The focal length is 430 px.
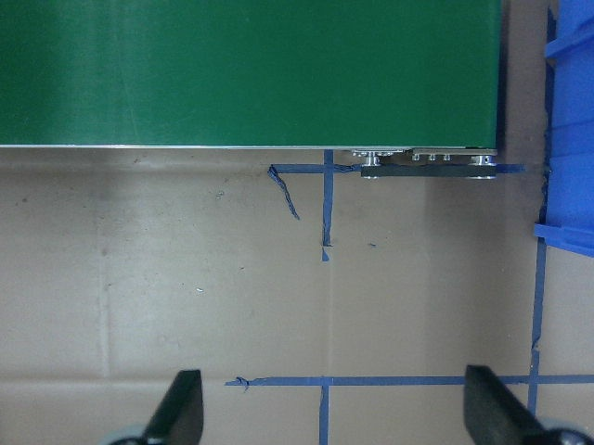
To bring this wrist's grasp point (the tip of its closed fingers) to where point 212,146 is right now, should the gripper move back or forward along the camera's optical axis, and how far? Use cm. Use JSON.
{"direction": "forward", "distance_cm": 23.1}

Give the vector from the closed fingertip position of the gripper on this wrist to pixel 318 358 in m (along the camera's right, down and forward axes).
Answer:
(0.011, 0.095, 0.326)

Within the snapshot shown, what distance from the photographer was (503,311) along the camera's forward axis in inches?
19.06

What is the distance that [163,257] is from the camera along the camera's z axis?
1.554 ft

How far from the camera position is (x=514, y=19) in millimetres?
455

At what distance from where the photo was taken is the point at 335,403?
1.612ft

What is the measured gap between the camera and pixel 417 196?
1.546ft

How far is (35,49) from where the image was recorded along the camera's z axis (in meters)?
0.385

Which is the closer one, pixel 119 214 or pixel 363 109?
pixel 363 109

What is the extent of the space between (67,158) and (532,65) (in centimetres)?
50.7

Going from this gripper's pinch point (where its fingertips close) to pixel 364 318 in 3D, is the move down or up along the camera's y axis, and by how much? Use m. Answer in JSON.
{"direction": "down", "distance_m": 0.050}

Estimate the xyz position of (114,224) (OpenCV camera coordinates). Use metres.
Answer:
(-0.200, 0.002, 0.470)

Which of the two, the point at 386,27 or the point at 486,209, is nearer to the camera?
the point at 386,27

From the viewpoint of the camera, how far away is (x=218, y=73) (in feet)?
1.276

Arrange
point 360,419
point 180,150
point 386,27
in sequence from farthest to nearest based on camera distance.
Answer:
point 360,419, point 180,150, point 386,27

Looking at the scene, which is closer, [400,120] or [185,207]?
[400,120]

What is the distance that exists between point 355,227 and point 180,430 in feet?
1.213

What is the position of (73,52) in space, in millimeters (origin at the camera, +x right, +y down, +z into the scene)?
(-202, -153, 386)

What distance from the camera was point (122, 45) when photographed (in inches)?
15.20

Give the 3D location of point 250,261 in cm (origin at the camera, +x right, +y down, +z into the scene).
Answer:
(-5.4, 4.3, 47.5)

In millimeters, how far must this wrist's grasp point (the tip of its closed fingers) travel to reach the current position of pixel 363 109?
285

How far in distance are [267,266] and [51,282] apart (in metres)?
0.239

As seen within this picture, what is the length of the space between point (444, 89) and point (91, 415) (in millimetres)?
511

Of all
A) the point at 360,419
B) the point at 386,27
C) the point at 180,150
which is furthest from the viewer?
the point at 360,419

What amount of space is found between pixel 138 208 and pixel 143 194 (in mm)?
16

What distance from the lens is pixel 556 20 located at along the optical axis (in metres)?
0.455

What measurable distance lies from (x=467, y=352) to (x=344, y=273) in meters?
0.167
